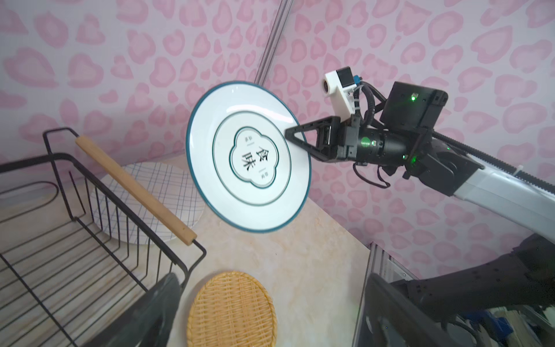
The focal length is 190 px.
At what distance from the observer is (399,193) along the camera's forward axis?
26.96 inches

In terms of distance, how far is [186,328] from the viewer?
35.6 centimetres

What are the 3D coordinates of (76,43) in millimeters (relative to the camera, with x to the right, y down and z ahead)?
(-353, -221, 353)

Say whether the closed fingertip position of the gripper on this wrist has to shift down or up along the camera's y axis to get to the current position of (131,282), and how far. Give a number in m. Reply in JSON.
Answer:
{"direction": "down", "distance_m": 0.145}

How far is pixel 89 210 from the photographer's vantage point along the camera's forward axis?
429 millimetres

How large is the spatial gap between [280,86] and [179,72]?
1.314 feet

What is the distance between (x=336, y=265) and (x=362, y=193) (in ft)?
0.94

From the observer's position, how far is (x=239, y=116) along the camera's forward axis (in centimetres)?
27.3

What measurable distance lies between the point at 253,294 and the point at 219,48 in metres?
0.64

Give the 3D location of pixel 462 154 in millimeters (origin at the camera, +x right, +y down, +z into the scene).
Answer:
(287, -26, 288)

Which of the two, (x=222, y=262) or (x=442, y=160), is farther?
(x=222, y=262)

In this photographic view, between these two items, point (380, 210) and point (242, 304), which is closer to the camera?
point (242, 304)

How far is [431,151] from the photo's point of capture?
0.952 ft

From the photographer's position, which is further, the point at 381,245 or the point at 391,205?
the point at 381,245

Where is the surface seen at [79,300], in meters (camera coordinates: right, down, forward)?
(-0.320, 0.201, 0.325)

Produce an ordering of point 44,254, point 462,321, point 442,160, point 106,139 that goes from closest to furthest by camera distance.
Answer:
point 442,160
point 44,254
point 106,139
point 462,321

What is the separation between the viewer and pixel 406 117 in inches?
11.44

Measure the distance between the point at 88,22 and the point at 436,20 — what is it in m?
0.81

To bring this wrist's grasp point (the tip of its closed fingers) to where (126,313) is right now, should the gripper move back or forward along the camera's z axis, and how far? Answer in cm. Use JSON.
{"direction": "back", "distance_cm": 2.4}

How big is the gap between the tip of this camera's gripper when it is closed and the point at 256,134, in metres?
0.22

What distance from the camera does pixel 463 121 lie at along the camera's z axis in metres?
0.55

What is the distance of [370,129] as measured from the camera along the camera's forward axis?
1.030ft

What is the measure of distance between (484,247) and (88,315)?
1.00 metres

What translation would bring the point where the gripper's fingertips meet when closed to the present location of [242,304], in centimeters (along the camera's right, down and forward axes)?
(-5.6, 21.1, 31.9)

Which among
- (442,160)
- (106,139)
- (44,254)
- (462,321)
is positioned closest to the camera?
(442,160)

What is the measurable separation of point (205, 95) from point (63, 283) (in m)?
0.39

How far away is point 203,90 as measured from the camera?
2.100 ft
